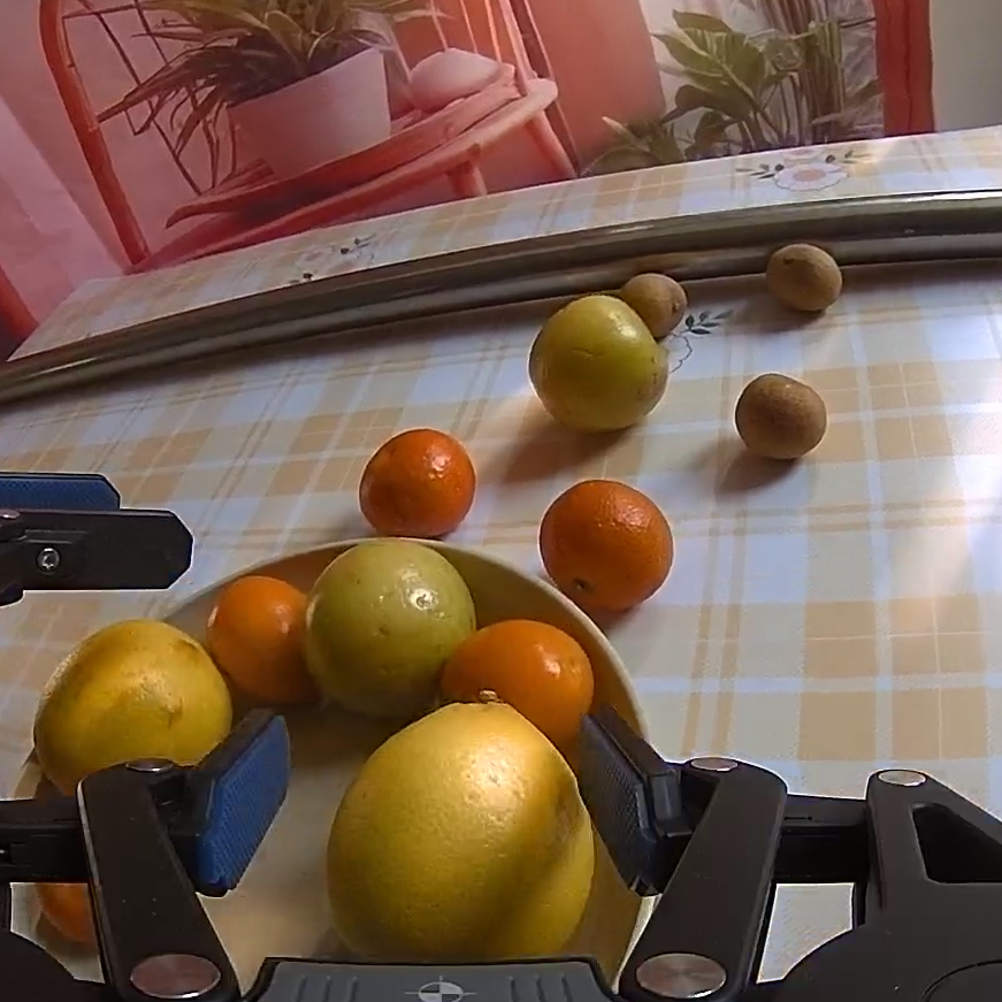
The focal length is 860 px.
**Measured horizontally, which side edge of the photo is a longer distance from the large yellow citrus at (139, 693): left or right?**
right

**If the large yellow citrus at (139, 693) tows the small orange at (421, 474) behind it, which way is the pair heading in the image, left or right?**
left

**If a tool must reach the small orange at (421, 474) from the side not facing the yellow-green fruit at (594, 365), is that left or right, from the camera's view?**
left

